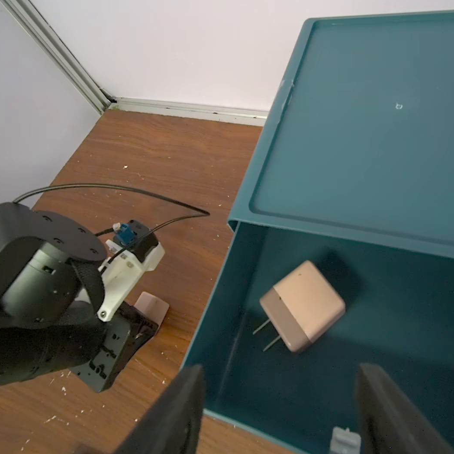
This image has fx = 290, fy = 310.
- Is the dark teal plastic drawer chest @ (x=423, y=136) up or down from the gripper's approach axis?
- In the gripper's frame, pointing straight at the dark teal plastic drawer chest @ (x=423, y=136) requires the gripper to move up.
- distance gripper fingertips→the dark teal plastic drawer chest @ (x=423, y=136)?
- The gap from the gripper tips to the dark teal plastic drawer chest @ (x=423, y=136) is around 172 mm.
